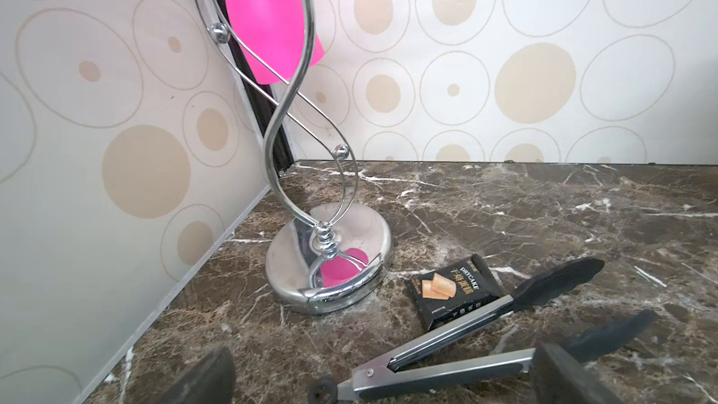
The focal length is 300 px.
Input: How far does the dark snack packet at 454,291 sit from the gripper fingertips, in cm?
Output: 19.2cm
